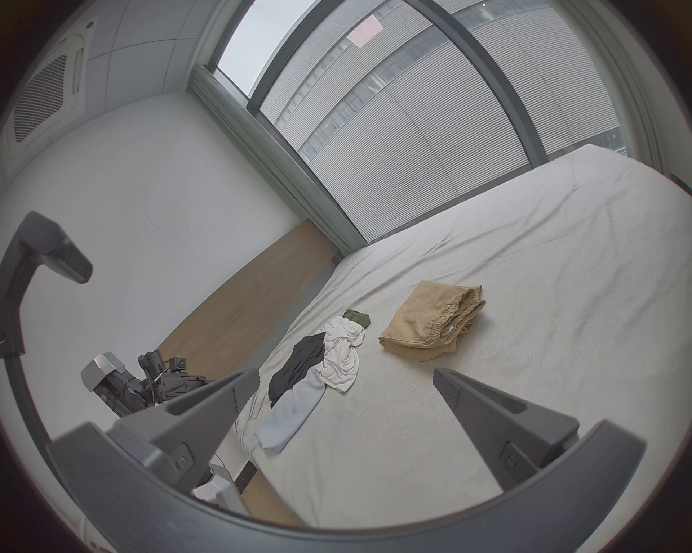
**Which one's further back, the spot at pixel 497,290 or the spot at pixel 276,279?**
the spot at pixel 276,279

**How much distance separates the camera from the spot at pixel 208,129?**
1.153m

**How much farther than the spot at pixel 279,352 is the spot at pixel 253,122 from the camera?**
0.189m

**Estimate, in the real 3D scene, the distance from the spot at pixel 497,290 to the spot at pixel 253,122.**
1.834m

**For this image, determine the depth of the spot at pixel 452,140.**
0.864m

